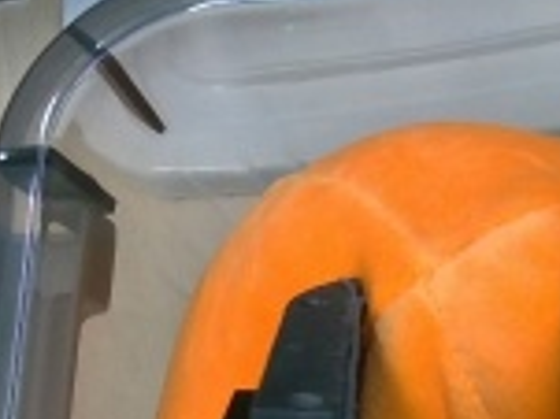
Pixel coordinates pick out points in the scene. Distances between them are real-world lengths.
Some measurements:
The Euclidean distance from pixel (68, 309) to pixel (424, 339) measures 76 mm.
Along the camera's viewing axis, pixel (495, 357) is 83 mm out.
Pixel (83, 239) has a depth from the camera of 146 mm.
